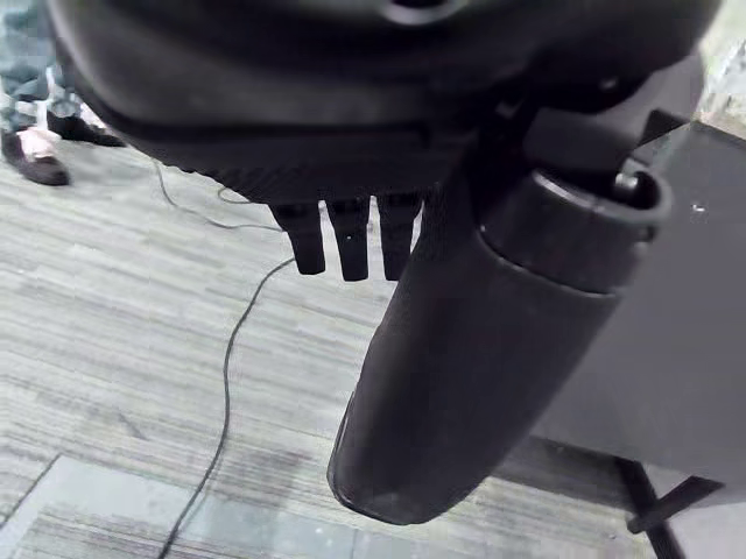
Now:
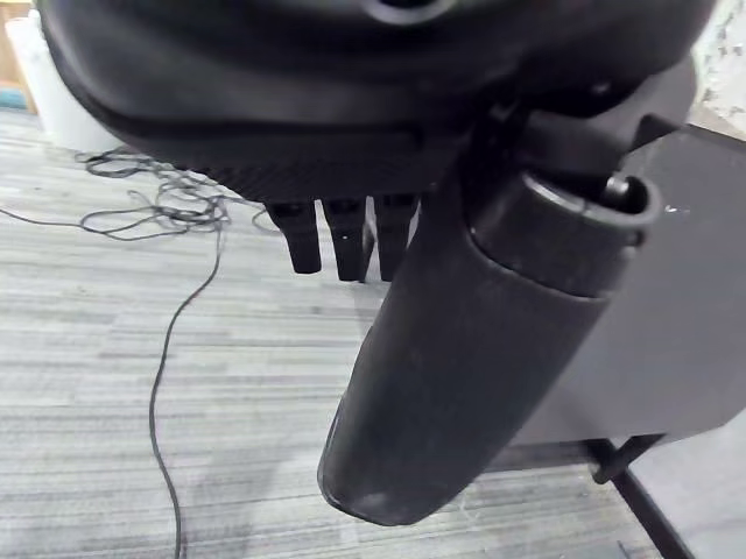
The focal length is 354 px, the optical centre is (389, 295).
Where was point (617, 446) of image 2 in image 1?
[659, 494]
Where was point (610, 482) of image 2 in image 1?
[644, 533]
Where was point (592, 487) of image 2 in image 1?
[623, 533]
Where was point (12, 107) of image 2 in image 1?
hidden
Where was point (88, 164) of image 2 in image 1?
hidden
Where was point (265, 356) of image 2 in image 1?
[329, 321]
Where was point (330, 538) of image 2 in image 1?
hidden
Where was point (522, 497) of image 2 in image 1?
[539, 514]
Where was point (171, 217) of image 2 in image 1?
hidden
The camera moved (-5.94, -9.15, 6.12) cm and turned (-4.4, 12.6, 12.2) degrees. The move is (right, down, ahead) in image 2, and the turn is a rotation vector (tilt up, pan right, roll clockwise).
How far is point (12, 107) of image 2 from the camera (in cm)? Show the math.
In image 1: hidden, so can't triangulate
Depth by eye ≈ 154.6 cm
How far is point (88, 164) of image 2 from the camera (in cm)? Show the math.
In image 1: hidden, so can't triangulate
Depth by eye ≈ 132.2 cm
